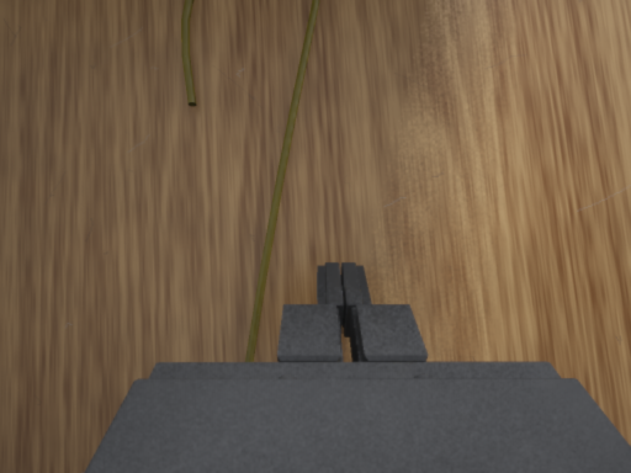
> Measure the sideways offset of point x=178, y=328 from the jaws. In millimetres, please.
88 millimetres to the left
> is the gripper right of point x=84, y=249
yes
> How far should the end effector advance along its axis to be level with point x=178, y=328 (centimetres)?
1.6 centimetres
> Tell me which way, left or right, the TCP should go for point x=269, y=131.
left
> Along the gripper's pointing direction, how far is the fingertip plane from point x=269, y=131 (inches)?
3.4 inches
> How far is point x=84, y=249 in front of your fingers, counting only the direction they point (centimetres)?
4.4 centimetres
